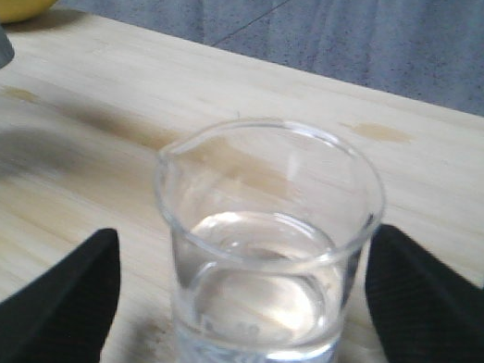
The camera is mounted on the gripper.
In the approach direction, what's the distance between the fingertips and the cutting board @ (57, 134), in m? 0.100 m
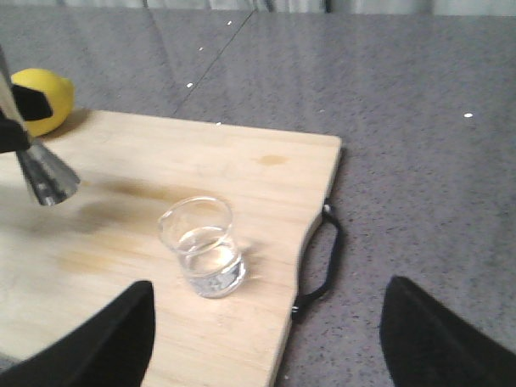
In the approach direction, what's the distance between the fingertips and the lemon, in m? 0.358 m
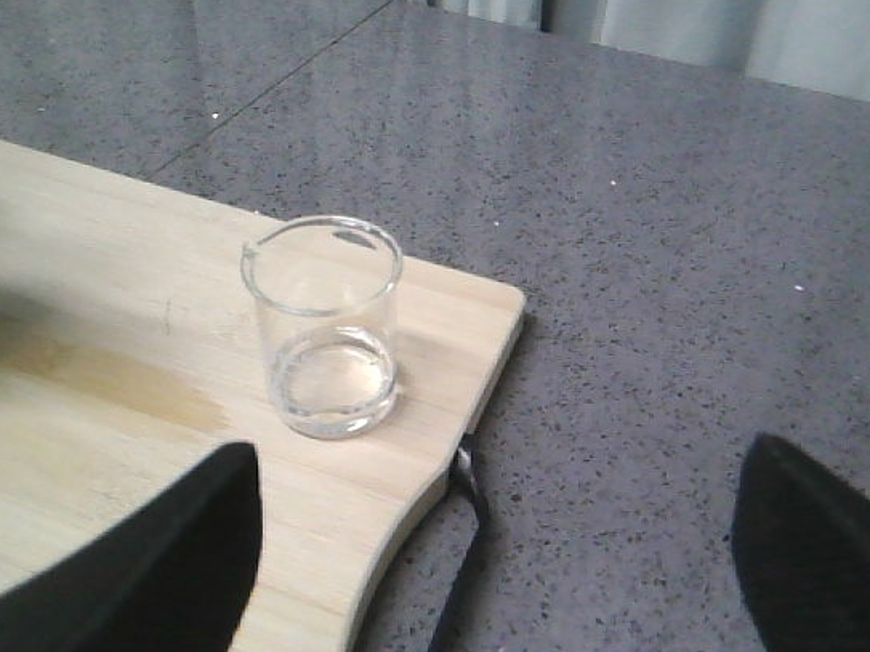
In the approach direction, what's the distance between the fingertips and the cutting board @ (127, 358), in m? 0.161 m
